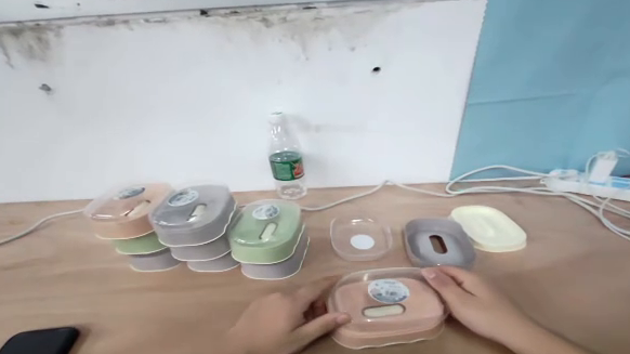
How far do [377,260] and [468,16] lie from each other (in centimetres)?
52.4

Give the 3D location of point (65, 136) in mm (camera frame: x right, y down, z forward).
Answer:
(-511, -107, 736)

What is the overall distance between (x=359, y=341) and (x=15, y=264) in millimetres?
583

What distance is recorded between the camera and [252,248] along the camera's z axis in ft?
1.550

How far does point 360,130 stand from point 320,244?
309mm

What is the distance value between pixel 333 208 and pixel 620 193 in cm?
52.5

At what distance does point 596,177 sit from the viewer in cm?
64.2

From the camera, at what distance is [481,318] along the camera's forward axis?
1.033ft

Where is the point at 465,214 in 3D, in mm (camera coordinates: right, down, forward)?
(263, 88, 583)

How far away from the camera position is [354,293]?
0.394m

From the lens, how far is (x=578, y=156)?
71.0 cm

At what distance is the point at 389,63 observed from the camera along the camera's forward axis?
2.016 feet

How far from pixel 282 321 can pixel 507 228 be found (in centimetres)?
40.4

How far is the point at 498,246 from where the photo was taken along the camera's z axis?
1.621 ft

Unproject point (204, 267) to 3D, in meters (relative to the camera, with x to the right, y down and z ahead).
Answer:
(-0.172, 0.189, 0.528)

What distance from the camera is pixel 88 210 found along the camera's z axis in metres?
0.500

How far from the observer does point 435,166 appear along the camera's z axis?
720mm

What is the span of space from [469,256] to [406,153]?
0.315m
